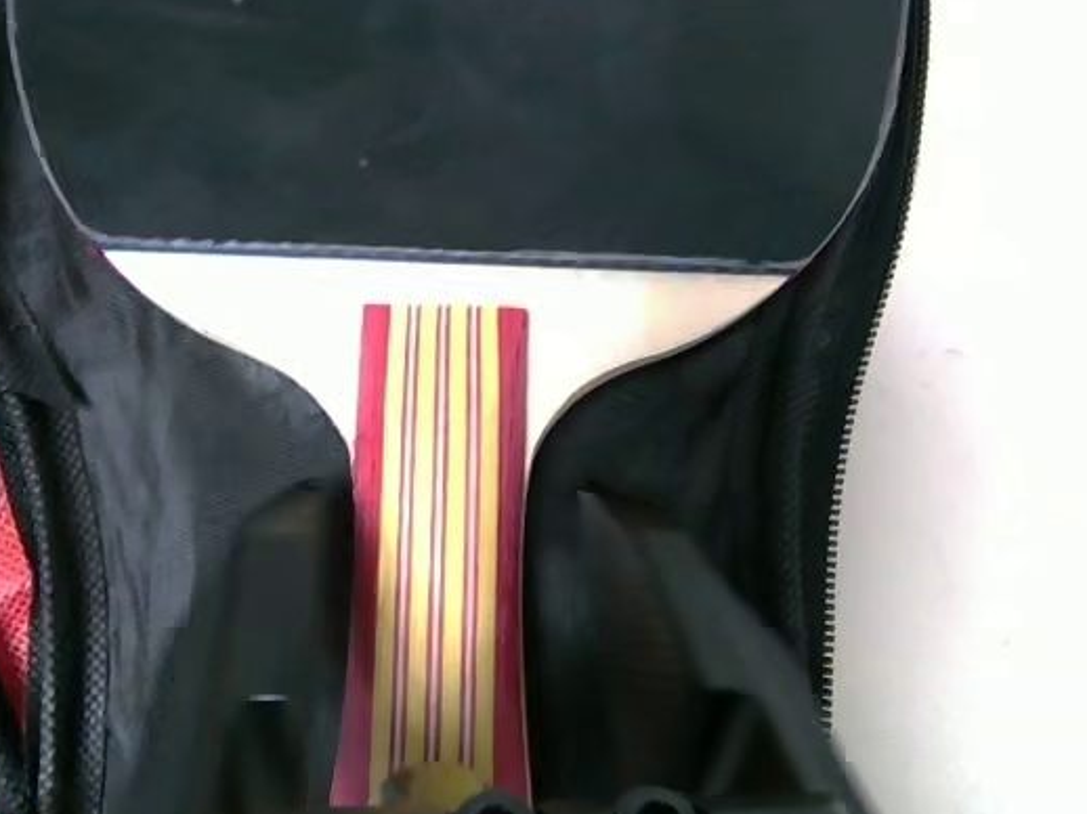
What would a ruler say the striped handle is, lengthwise? No need to be exact. 3 inches.
Estimate the striped handle's real width, not how big it looks in the image. No need to be exact. 1 inch.
Roughly how far is the case from the striped handle in the actual scene? No need to be exact. 2 inches.
the depth at the case? No need to be exact. 5 inches.
